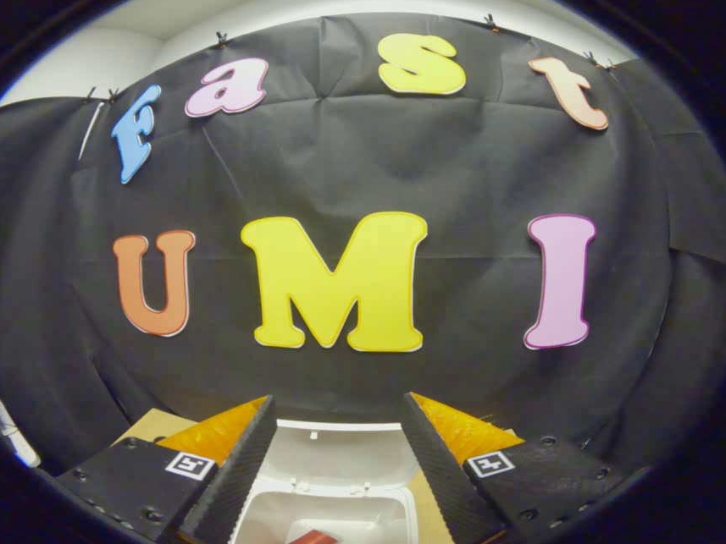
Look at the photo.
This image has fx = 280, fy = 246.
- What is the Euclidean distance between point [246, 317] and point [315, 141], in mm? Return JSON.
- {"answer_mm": 437}
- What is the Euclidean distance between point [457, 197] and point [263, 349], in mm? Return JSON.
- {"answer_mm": 520}
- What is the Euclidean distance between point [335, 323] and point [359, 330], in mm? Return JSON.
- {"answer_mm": 49}
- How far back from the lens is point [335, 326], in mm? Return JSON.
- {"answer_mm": 507}
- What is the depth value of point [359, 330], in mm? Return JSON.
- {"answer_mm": 506}
